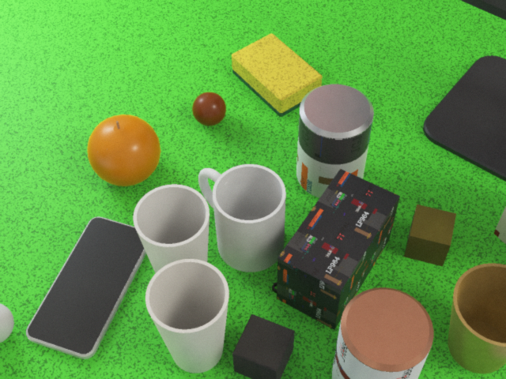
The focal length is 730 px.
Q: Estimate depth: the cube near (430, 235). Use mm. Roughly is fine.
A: 713 millimeters
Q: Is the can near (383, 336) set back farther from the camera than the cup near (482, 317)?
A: Nope
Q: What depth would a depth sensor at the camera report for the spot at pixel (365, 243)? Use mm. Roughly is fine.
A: 663 millimeters
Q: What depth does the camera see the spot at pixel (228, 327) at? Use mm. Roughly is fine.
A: 701 millimeters
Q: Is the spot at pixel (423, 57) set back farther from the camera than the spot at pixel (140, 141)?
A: Yep
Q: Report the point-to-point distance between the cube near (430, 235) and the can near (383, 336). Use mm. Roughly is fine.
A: 172 millimeters
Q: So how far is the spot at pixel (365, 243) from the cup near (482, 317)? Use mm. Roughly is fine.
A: 140 millimeters
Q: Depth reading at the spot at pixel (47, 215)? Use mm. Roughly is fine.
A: 784 millimeters
